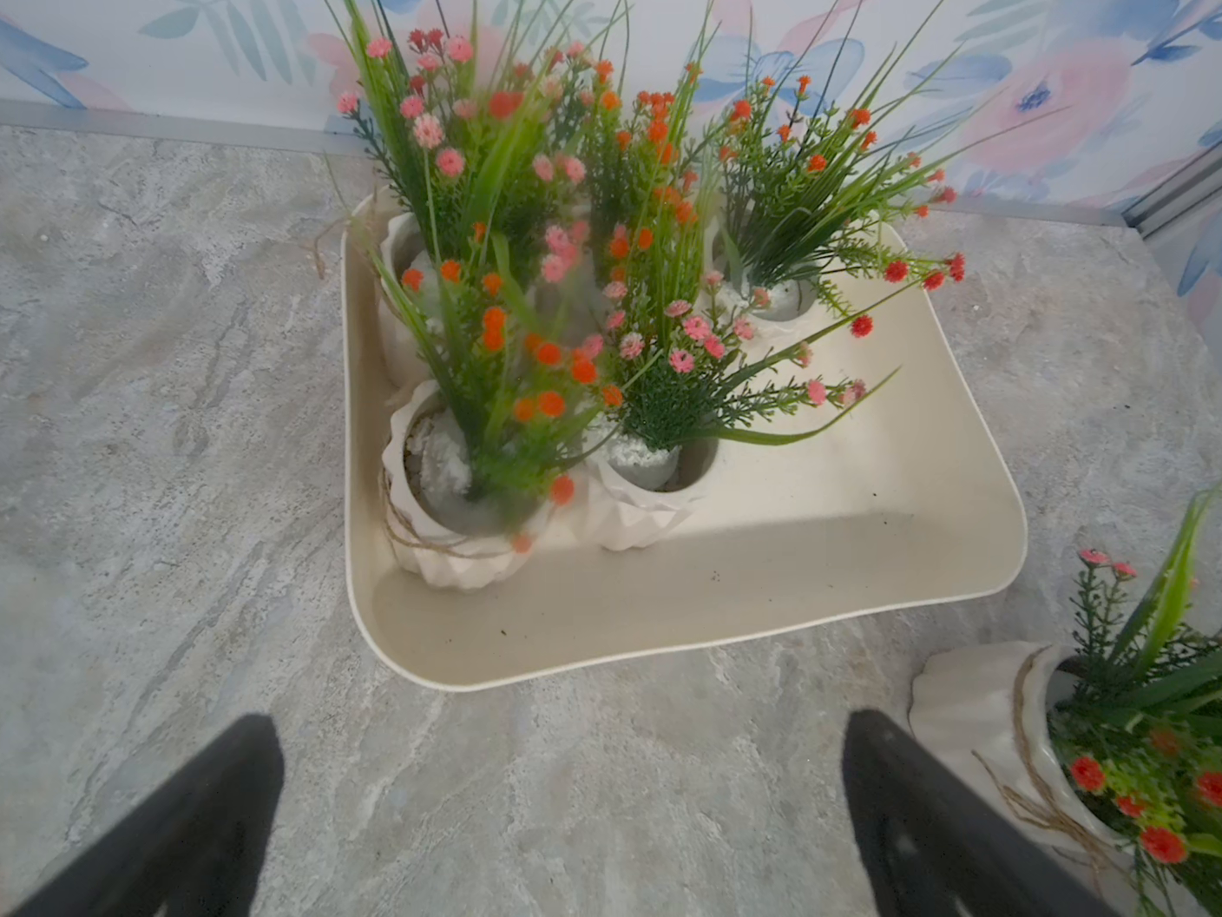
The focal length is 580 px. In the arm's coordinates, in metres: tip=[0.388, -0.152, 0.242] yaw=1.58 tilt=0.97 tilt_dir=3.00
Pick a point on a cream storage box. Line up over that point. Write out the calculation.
Cream storage box: pixel (866, 544)
Spot straight below the gripper: (467, 733)
Offset right in the picture ≈ 0.253 m
Offset up in the picture ≈ 0.102 m
Picture right, in the arm's axes = (cos(yaw), sin(yaw)) = (cos(1.58), sin(1.58)) = (-0.009, 1.000)
Picture up, in the arm's axes = (-sin(yaw), cos(yaw)) = (-1.000, -0.009)
Move = offset right * picture right + offset up * picture up = 0.253 * (-0.009, 1.000) + 0.102 * (-1.000, -0.009) = (-0.104, 0.252) m
New position = tip + move = (0.388, -0.152) + (-0.104, 0.252) = (0.284, 0.100) m
Distance to move = sqrt((-0.104)^2 + 0.252^2) = 0.273 m
Already lined up (within 0.02 m)? 0.273 >= 0.02, so no
